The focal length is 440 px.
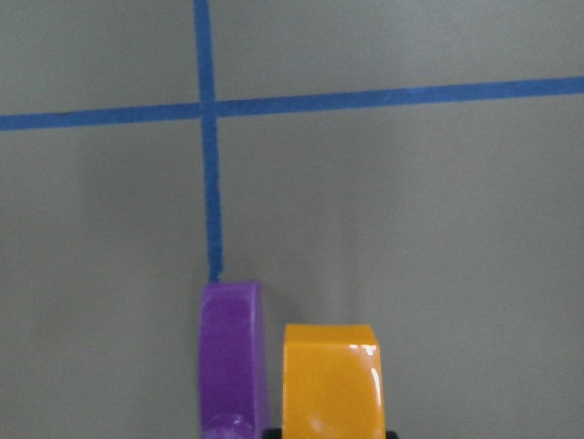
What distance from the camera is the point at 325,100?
26.1 centimetres

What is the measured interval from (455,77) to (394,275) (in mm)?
121

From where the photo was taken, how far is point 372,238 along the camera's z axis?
10.19 inches

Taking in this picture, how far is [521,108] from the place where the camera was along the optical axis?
251 millimetres

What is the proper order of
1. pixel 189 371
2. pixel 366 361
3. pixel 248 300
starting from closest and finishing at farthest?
pixel 366 361 → pixel 248 300 → pixel 189 371

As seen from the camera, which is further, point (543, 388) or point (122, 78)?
point (122, 78)

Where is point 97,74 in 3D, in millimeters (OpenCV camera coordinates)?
(-122, -91, 274)

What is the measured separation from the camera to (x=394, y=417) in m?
0.258

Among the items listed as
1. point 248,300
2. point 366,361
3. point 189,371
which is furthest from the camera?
point 189,371

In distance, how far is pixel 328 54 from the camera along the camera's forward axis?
0.261m

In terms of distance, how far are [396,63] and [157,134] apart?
151mm

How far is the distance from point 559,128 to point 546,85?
2.6 cm

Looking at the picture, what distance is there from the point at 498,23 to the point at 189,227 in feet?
0.719

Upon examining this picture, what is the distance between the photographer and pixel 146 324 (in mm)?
272

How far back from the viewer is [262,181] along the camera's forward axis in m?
0.265

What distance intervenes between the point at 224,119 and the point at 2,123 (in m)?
0.145

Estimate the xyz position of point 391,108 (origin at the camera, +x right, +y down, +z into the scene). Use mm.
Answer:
(59, -66, 258)

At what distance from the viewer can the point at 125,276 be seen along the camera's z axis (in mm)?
273

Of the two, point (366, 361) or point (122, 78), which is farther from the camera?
point (122, 78)

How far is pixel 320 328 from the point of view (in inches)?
6.06

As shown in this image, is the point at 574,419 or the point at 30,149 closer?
the point at 574,419

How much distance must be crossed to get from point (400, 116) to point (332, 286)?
109mm

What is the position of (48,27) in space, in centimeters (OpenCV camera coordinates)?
(-15.5, -12.2, 27.7)
